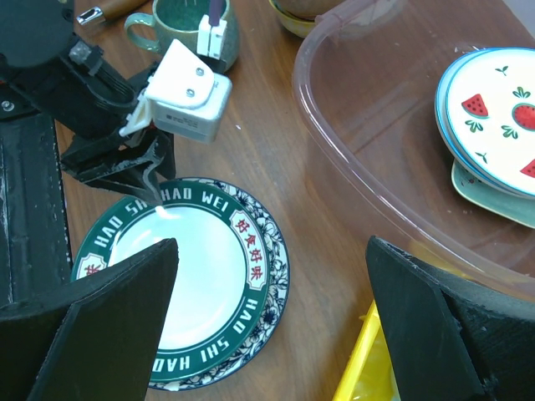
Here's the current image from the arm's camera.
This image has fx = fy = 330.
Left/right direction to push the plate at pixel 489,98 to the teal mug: left.
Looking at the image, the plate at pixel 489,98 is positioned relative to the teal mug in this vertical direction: down.
